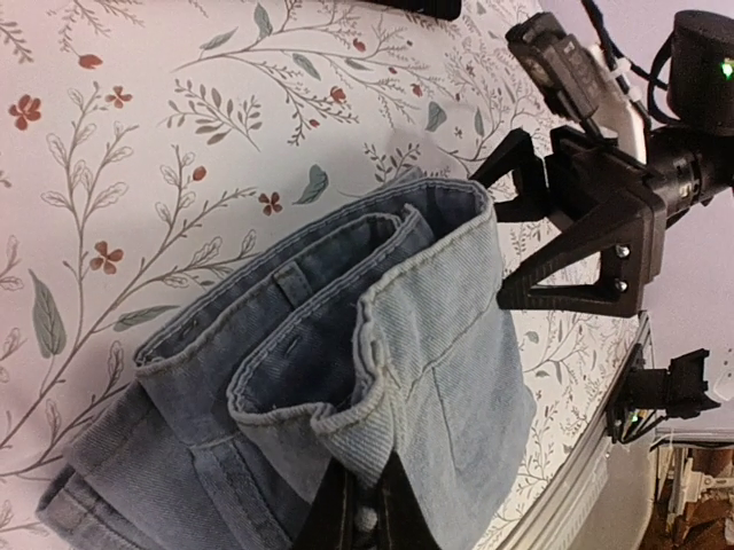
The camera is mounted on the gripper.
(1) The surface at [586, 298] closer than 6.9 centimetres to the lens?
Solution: nope
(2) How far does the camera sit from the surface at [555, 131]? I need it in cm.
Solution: about 22.3 centimetres
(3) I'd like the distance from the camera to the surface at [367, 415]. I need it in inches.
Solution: about 3.0 inches
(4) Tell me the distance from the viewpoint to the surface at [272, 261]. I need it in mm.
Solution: about 166 millimetres
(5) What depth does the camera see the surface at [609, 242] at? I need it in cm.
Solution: about 14.8 centimetres
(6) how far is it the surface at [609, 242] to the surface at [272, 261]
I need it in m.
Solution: about 0.149 metres
